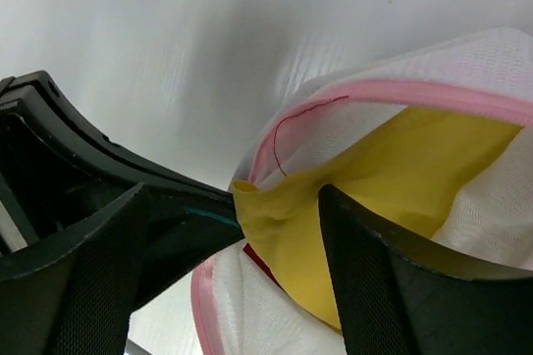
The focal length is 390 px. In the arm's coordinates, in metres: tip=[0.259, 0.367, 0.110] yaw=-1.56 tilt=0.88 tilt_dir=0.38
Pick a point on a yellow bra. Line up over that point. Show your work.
Yellow bra: pixel (387, 166)
Where the gripper would land: (252, 182)
Error right in the image ≈ 0.053 m
Error up in the image ≈ 0.005 m
Image right, in the arm's axes = (cos(yaw), sin(yaw)) = (cos(-1.56), sin(-1.56)) = (0.011, -1.000)
Image up, in the arm's axes = (-sin(yaw), cos(yaw)) = (1.000, 0.011)
Move = error right × image right + error up × image up = 0.053 × (0.011, -1.000) + 0.005 × (1.000, 0.011) = (0.006, -0.053) m
Goal = tip + move = (0.259, 0.367) + (0.006, -0.053) = (0.265, 0.314) m
Distance to move = √(0.006² + (-0.053)²) = 0.053 m
Lined up before the move (within 0.02 m)? 0.053 ≥ 0.02, so no
